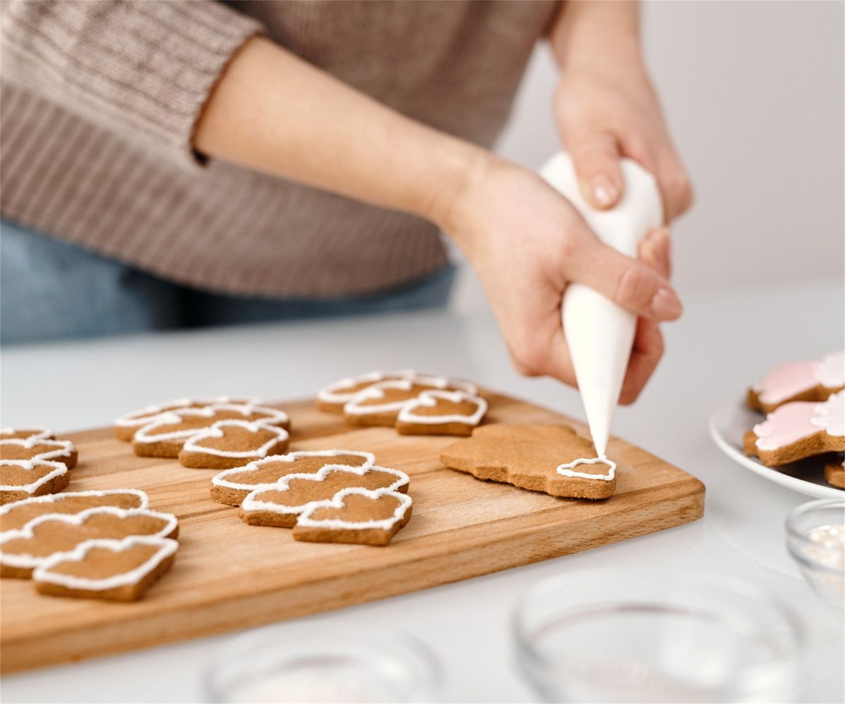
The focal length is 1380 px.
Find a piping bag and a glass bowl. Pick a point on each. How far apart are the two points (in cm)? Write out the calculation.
Piping bag: at (593, 309), depth: about 79.1 cm
Glass bowl: at (655, 638), depth: about 56.2 cm
Gap across the image: about 14.1 cm
Depth gap = 79.1 - 56.2 = 22.9 cm
Straight-line distance = sqrt(gap across the image^2 + depth gap^2) = sqrt(14.1^2 + 22.9^2) = 26.9 cm
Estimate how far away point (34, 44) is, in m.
0.893
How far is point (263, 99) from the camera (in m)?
0.879
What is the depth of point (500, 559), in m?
0.666
